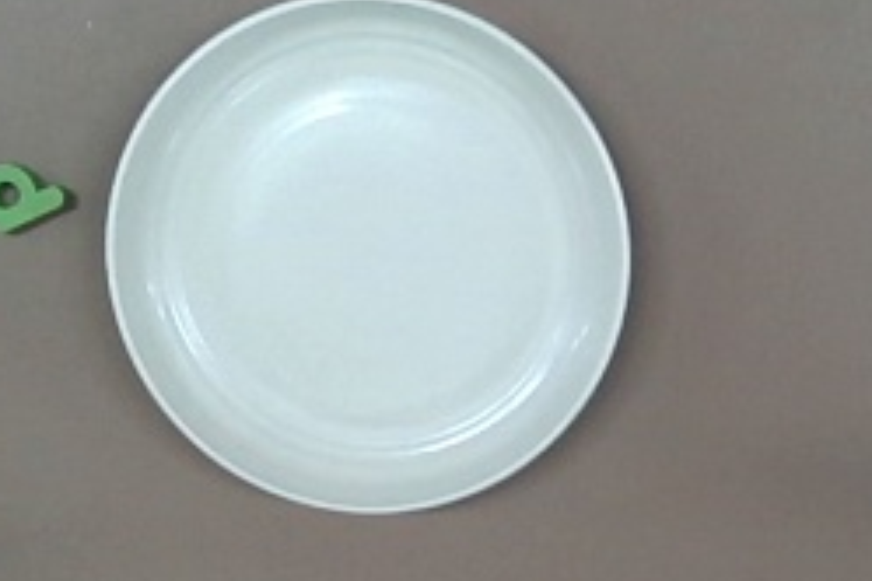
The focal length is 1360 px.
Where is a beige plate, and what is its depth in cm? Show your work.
Pixel: (365, 250)
Opposite edges: (180, 64), (556, 440)
Size in the image = √((556 - 180)² + (440 - 64)²) = 532 px
True size ≈ 20.1 cm
Depth = focal length × true size / size in the image = 1360 × 20.1 / 532 = 51.4 cm
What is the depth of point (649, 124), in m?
0.526
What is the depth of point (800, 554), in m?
0.566
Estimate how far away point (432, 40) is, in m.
0.508
